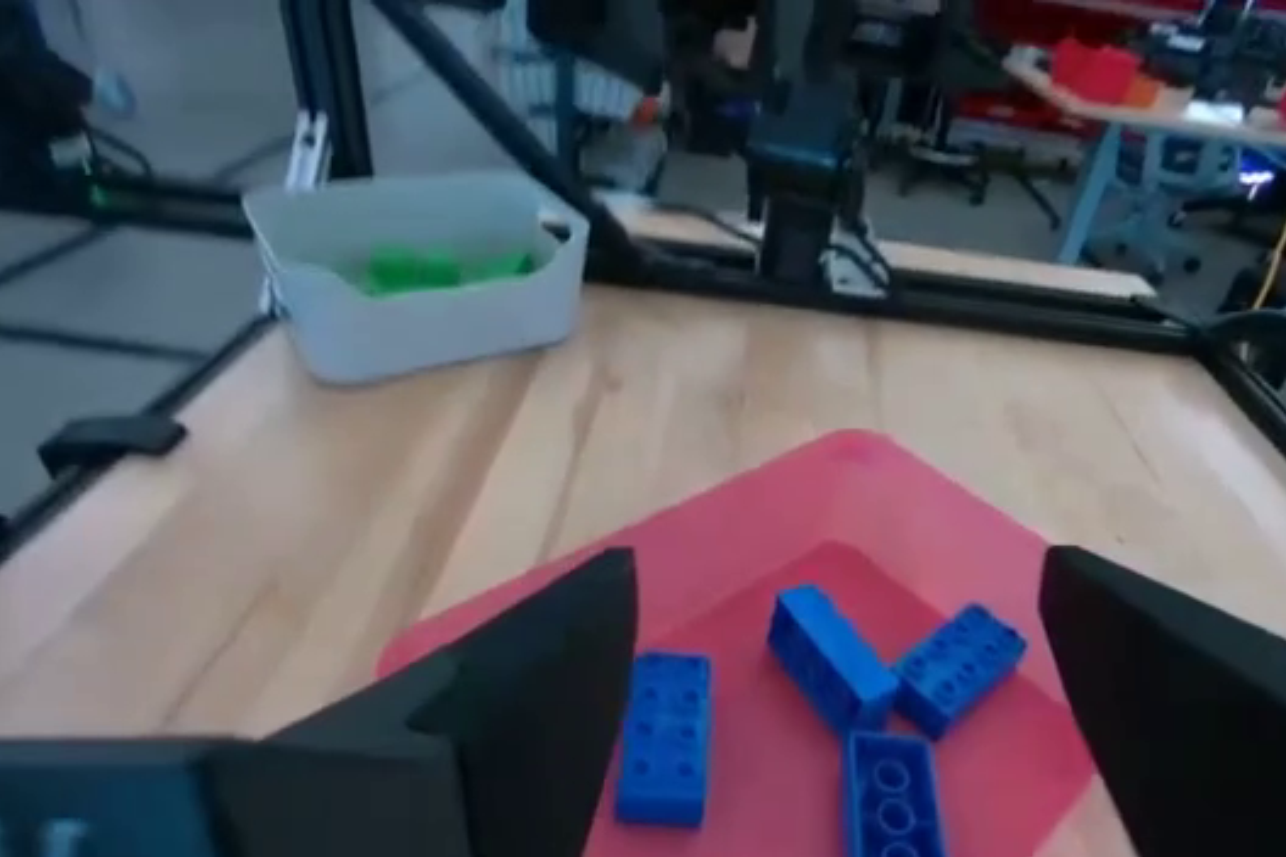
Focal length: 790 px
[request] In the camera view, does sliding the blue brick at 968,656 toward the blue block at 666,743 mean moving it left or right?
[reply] Left.
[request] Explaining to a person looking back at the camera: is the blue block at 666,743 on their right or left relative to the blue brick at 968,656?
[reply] Right.
